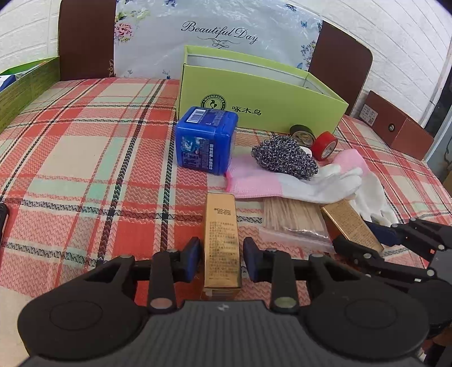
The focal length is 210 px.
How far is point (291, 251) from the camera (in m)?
0.18
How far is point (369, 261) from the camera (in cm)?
12.9
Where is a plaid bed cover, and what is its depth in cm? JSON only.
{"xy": [93, 184], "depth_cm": 18.4}
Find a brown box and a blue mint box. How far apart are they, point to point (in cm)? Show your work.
Brown box: pixel (222, 253), depth ≈ 12.9 cm
Blue mint box: pixel (204, 131), depth ≈ 19.3 cm
Difference in the image plane ≈ 9.7 cm
Depth difference = 19.3 − 12.9 = 6.4 cm
Straight-line distance = √(difference in the image plane² + depth difference²) = √(9.7² + 6.4²) = 11.6 cm
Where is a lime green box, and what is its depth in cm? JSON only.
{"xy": [272, 96], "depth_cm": 27.4}
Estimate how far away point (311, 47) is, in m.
0.40
